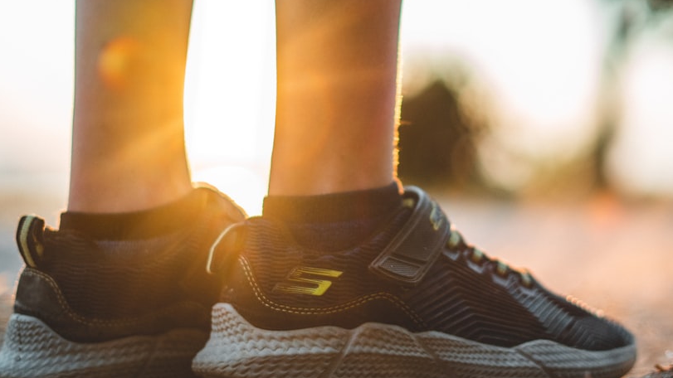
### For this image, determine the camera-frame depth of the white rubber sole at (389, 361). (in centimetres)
70.7 centimetres

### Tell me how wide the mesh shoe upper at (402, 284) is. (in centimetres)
8.4 centimetres

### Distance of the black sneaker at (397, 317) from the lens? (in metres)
0.718 metres

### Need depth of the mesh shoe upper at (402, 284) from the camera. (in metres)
0.719 metres

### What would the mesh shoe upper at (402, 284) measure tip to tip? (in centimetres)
25.9 centimetres

